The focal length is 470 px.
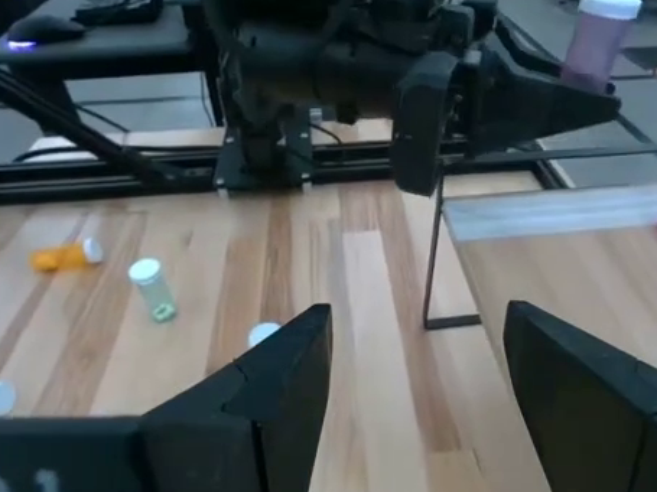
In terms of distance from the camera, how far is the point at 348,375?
0.403m

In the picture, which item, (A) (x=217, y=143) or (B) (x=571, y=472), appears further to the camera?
(A) (x=217, y=143)

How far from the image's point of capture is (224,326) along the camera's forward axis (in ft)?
1.497

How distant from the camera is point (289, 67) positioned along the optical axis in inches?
10.31

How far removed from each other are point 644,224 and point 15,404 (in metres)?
0.510

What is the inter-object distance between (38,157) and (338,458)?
0.608 meters

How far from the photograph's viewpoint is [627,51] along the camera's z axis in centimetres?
324.0

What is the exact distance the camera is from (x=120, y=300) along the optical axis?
49.1cm

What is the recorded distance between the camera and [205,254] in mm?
536

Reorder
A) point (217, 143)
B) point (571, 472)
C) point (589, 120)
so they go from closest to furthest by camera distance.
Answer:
point (571, 472) → point (589, 120) → point (217, 143)

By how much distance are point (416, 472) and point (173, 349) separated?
24.0cm

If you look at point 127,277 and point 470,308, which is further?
point 127,277

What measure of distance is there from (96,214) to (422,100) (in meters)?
0.536

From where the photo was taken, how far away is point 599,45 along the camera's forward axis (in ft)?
0.688

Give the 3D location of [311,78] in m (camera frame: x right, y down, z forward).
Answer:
(-0.009, -0.093, 0.261)

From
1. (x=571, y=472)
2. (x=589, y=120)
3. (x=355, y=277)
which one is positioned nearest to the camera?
(x=571, y=472)

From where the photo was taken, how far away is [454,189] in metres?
0.601

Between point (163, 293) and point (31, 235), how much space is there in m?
0.242

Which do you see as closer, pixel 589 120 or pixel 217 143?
pixel 589 120

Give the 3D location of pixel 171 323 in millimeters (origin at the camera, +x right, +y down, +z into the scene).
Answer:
(-148, 74, 463)

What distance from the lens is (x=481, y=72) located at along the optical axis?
8.25 inches

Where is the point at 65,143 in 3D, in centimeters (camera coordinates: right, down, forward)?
(-38.2, -15.1, 72.2)

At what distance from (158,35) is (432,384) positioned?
0.855 m
